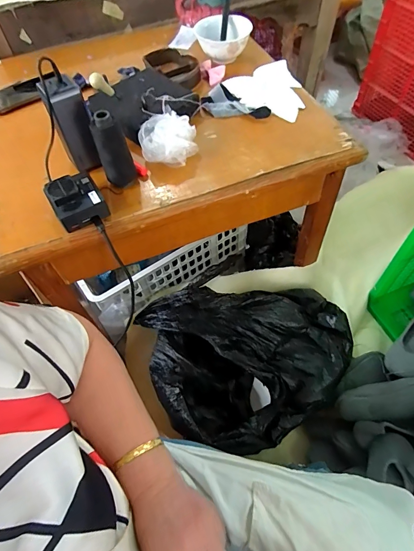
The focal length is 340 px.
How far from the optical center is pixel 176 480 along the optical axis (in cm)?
35.7

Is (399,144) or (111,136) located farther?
(399,144)

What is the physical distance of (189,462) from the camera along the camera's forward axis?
17.56 inches

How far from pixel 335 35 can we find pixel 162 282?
184.2 cm

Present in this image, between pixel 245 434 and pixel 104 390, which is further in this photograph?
pixel 245 434

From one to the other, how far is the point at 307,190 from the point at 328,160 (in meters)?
0.07

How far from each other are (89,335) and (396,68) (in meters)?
1.63

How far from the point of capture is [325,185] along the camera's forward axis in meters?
0.67

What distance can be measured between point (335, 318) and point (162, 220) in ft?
1.72

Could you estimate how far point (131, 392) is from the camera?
0.39 meters

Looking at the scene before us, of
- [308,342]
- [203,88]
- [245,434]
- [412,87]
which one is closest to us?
[245,434]

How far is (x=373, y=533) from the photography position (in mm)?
382

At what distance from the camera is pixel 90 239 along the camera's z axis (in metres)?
0.53

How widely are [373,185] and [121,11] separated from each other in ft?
3.14

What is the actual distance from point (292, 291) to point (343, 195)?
524 mm

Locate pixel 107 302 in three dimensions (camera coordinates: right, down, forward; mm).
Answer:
(-240, 68, 837)

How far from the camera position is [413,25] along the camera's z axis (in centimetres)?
127.8

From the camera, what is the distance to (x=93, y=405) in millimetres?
373

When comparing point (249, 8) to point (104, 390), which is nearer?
point (104, 390)

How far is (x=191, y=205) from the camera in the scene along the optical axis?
55.0 centimetres

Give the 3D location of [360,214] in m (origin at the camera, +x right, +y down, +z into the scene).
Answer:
(0.547, -0.215, 1.198)

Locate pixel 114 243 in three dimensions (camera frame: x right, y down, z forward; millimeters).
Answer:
(-144, -48, 542)

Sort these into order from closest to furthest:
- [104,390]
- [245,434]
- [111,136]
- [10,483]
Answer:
[10,483], [104,390], [111,136], [245,434]
